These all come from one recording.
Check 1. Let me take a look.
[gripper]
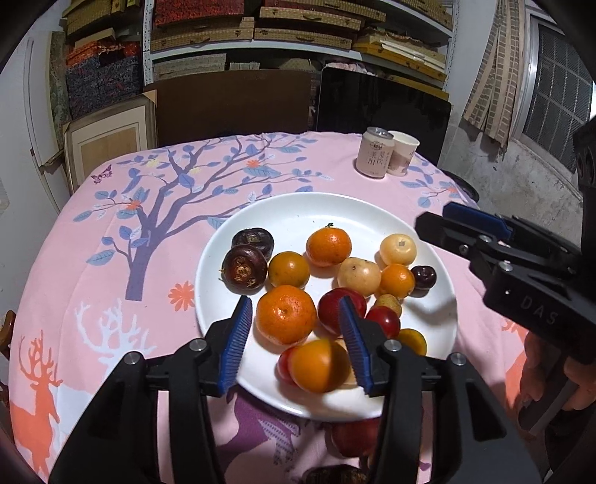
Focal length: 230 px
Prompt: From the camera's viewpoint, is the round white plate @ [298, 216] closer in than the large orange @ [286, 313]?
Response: No

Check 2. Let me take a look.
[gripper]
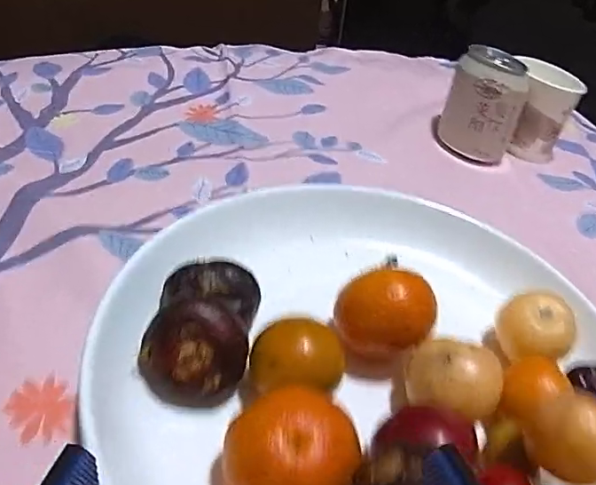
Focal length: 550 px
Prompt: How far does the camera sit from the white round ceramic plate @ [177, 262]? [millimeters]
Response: 246 mm

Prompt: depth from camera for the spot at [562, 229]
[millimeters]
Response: 395 mm

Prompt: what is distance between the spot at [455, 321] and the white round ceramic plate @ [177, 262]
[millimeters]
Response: 147 mm

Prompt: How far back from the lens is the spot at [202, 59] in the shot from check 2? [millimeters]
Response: 505 mm

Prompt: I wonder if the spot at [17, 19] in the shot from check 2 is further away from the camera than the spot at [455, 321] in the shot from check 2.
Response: Yes

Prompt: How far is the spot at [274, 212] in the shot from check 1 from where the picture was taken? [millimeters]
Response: 274 mm

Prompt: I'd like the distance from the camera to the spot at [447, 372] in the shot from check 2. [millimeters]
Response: 204 mm

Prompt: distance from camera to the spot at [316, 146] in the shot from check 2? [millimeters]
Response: 412 mm

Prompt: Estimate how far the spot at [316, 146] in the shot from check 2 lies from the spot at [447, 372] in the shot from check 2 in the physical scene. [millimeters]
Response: 245 mm

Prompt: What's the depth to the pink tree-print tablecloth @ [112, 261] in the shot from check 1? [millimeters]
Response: 219 mm

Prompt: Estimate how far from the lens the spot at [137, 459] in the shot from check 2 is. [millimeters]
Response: 173 mm

